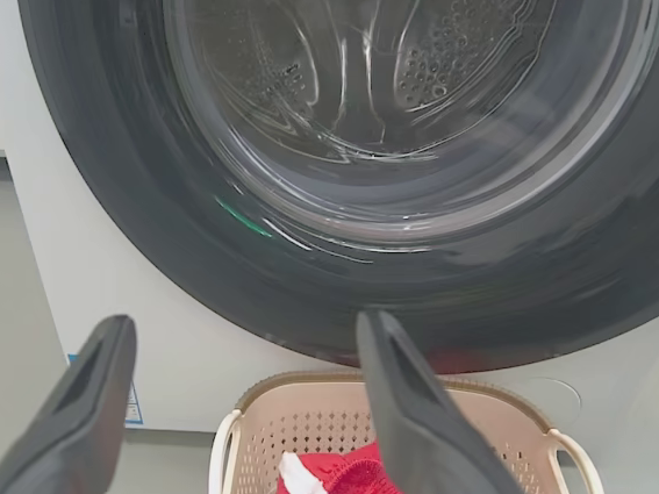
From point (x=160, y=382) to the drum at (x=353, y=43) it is 35.4 cm.
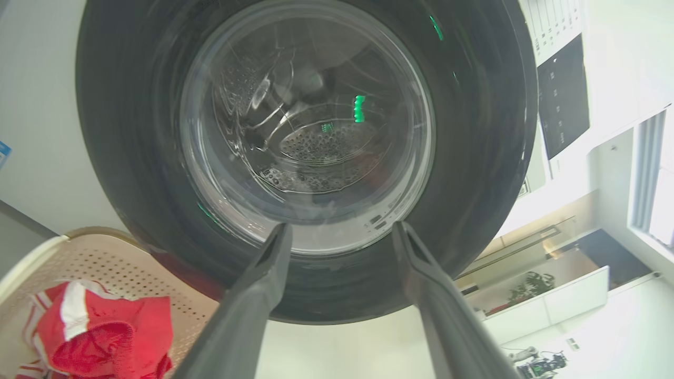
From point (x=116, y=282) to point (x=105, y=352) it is 14.3 cm.
